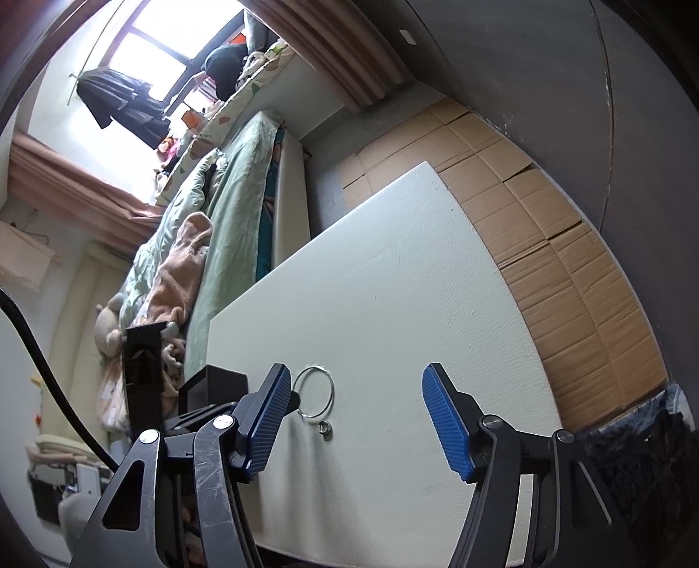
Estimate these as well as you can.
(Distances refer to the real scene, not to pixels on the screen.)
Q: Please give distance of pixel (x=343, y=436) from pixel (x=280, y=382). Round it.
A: about 0.13 metres
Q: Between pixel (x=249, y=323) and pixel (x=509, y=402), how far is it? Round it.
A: about 0.32 metres
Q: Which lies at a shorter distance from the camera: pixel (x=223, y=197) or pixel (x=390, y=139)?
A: pixel (x=223, y=197)
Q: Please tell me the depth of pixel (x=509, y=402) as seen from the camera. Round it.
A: about 0.14 metres
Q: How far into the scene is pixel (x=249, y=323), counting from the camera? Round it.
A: about 0.35 metres
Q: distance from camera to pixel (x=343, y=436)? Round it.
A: about 0.20 metres
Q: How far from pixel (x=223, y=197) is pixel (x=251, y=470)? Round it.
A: about 0.89 metres
